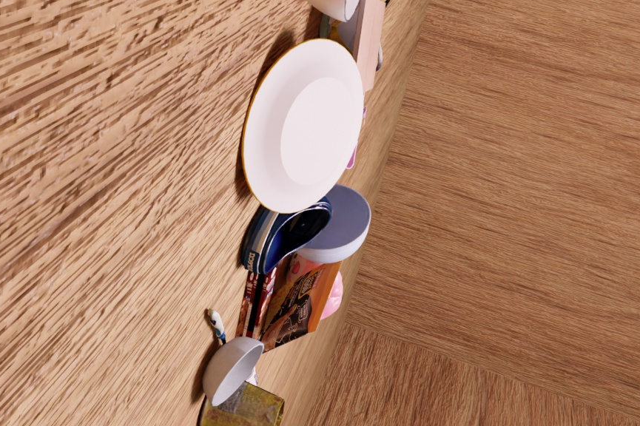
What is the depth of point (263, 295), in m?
1.055
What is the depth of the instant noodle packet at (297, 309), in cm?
115.5
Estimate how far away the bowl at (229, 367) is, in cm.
94.9
